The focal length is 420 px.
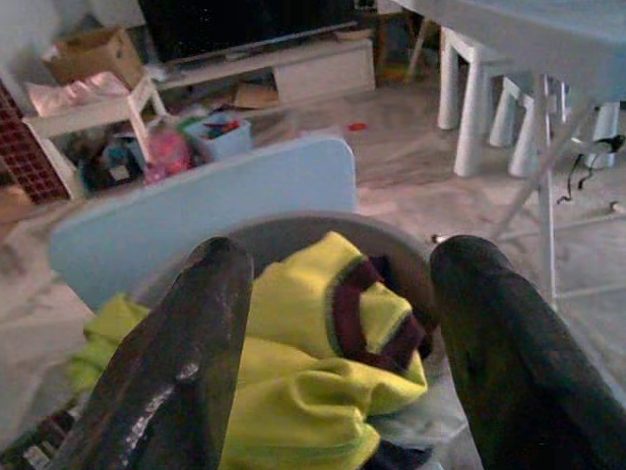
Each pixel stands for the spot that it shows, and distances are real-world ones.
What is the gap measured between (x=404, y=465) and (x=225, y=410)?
0.197 metres

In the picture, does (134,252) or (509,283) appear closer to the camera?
(509,283)

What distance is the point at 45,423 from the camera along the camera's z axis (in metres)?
0.833

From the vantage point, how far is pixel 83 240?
1.521 ft

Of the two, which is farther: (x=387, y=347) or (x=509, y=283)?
(x=387, y=347)

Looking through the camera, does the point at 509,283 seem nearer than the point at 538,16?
Yes

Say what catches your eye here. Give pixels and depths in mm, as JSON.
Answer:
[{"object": "yellow garment", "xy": [292, 390], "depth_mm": 211}]

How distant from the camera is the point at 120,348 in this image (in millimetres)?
66

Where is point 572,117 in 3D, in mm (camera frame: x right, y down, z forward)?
(433, -195, 674)

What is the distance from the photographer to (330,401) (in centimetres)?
21.7

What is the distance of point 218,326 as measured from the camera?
0.231 ft

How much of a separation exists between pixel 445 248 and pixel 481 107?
152.8cm

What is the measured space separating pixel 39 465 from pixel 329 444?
2.745 ft

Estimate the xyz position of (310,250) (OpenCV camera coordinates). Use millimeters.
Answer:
(-2, 14, 352)

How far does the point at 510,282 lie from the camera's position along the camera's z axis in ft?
0.243

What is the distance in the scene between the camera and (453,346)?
0.296ft

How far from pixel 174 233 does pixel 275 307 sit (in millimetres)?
228

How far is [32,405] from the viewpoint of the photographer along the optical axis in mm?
1074
